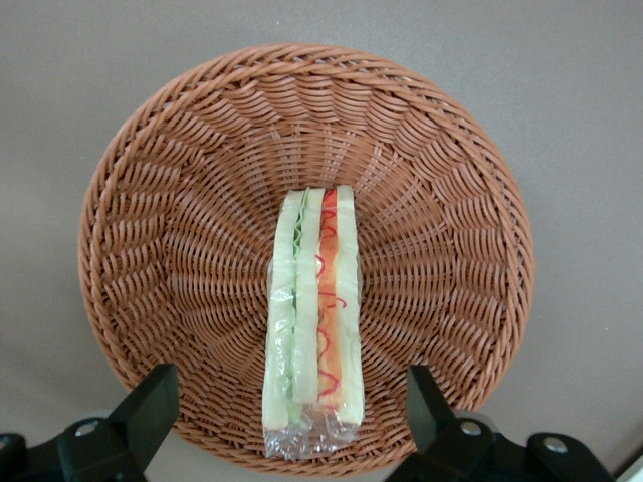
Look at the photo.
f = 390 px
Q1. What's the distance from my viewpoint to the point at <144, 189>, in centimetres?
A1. 26.1 cm.

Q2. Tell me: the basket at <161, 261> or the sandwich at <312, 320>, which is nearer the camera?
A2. The sandwich.

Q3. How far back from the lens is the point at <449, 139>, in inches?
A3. 8.8 in.

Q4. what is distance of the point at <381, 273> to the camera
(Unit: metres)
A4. 0.284 m.

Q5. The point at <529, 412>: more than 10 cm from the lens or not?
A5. Yep.

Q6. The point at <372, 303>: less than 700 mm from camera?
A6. Yep.

